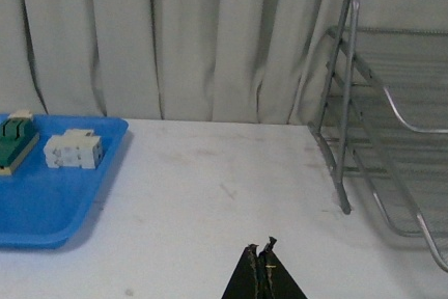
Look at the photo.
need width of the white component
A) 0.016 m
B) 0.049 m
C) 0.028 m
D) 0.085 m
D
What depth would a depth sensor at the camera report for the rack?
A) 0.583 m
B) 5.467 m
C) 2.592 m
D) 1.229 m
A
What's the distance to the green switch block from the camera position?
A) 0.162 m
B) 1.248 m
C) 0.632 m
D) 0.320 m
C
